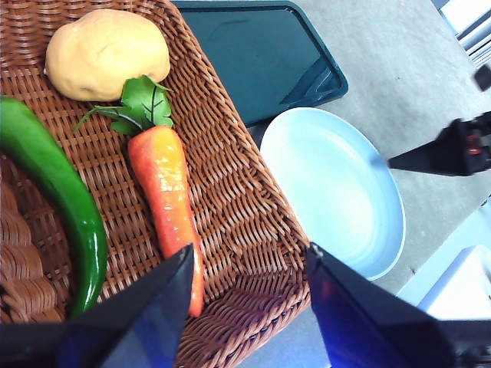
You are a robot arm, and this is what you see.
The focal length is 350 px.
(1) Check: the carrot at 165,202 lies to the left of the end effector?
Solution: yes
(2) Give the end-effector-frame move to the yellow-brown potato at 108,52, all three parts. A rough figure will do.
Solution: Looks like 101 mm to the left, 73 mm up and 151 mm forward.
(3) Left/right offset of the woven basket at 245,231 with respect to the end effector? A rough figure will do.
Solution: Best guess: 5 mm to the left.
(4) Looking down the gripper's axis, how far ahead of the tips is the carrot at 165,202? A rough figure will do.
Solution: 117 mm.
(5) How far away is the green pepper at 57,188 from the hand's fingertips? A rough figure will do.
Solution: Roughly 154 mm.
(6) How far does the TCP still need to travel forward to reach the level of the woven basket at 245,231? A rough figure will do.
Solution: About 145 mm.
